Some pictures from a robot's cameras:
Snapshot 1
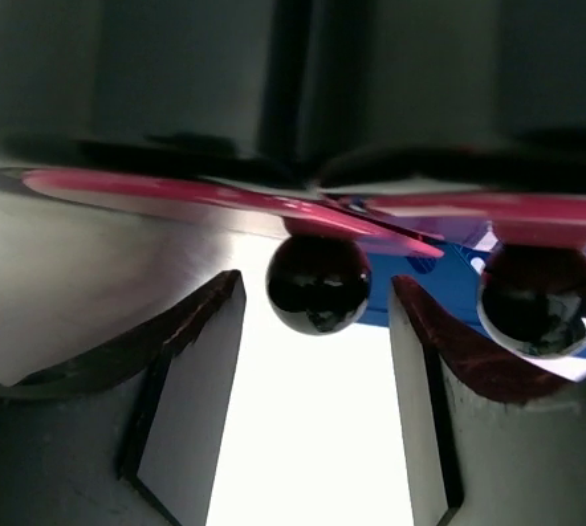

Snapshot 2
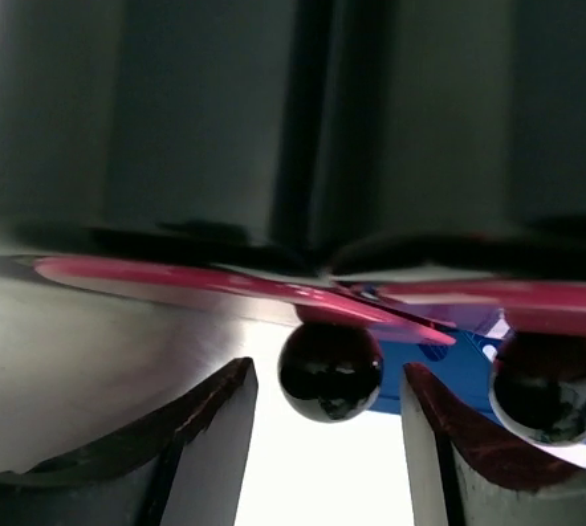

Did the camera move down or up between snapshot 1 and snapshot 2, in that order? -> up
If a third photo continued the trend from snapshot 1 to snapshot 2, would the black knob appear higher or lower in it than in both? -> lower
